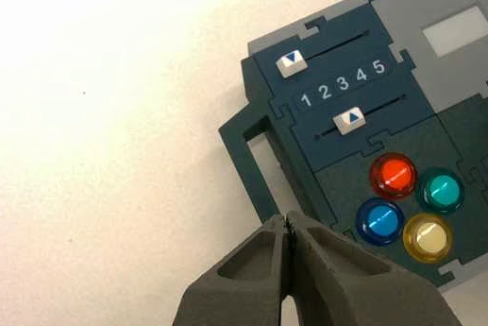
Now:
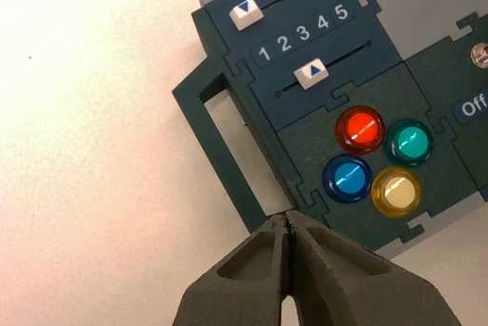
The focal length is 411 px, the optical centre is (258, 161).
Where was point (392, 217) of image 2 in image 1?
[422, 262]
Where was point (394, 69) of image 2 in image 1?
[426, 121]
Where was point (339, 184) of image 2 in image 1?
[372, 226]
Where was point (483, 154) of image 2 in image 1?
out of view
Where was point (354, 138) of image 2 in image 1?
[387, 183]
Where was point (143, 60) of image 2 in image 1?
[187, 102]
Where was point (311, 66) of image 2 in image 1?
[349, 114]
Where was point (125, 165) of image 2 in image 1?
[162, 198]
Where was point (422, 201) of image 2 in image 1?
[452, 248]
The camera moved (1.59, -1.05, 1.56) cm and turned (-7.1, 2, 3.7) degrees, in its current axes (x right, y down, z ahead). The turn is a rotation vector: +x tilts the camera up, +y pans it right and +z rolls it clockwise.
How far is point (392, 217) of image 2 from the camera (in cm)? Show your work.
Same point in image 1: (422, 262)
Lens distortion: small
Without the rotation = (422, 262) rotated by (7.1, -2, -3.7) degrees = (407, 199)
Parallax in y = 199 - 217 = -18 px
Pixels from centre = 199 - 161 = 38 px
Depth = (focal length * move down - pixels from centre * move ahead) / parallax = (411 * (-1.05) - 38 * 1.56) / (-18) = (-431.55 - 59.28) / (-18) = -490.83 / (-18) = 27.3 cm
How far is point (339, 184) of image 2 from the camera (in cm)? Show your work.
Same point in image 1: (372, 226)
Lens distortion: small
Without the rotation = (372, 226) rotated by (7.1, -2, -3.7) degrees = (358, 167)
Parallax in x = 358 - 339 = 19 px
Pixels from centre = 358 - 258 = 100 px
Depth = (focal length * move right - pixels from centre * move ahead) / parallax = (411 * 1.59 - 100 * 1.56) / 19 = (653.49 - 156) / 19 = 497.49 / 19 = 26.2 cm
